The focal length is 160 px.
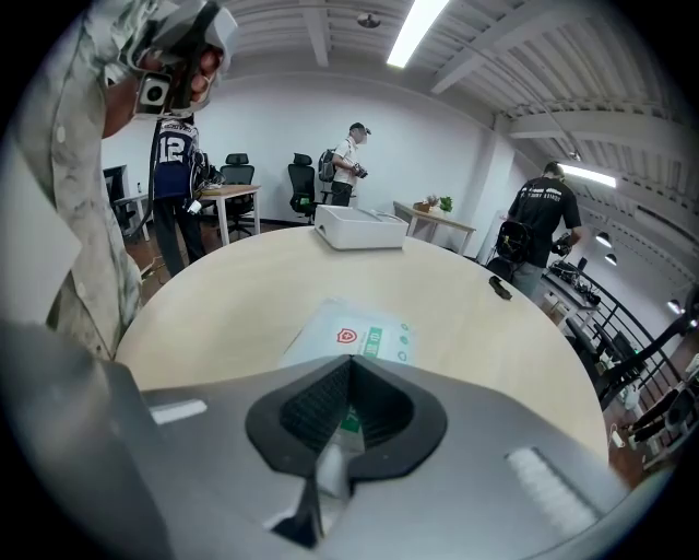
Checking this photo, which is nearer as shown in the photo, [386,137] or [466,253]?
[386,137]

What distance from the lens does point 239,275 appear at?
0.883ft

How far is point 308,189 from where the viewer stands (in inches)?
90.40

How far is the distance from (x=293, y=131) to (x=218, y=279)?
9.417ft

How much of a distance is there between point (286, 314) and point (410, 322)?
0.620 feet

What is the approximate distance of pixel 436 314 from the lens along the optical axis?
27.7 centimetres

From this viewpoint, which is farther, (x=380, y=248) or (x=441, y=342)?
(x=380, y=248)

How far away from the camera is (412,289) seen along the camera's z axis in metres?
0.33

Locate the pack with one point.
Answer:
(366,337)

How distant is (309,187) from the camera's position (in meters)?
2.31

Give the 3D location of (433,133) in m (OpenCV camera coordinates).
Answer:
(1.270, -2.246, 1.988)

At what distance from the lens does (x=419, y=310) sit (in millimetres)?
280

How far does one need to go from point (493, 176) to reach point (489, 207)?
0.54 meters

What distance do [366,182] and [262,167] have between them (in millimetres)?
1725

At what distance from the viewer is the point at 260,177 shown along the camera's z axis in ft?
7.55

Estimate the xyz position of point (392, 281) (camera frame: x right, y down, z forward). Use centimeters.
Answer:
(8.3, 1.3, 34.2)

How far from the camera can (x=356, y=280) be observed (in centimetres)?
32.2
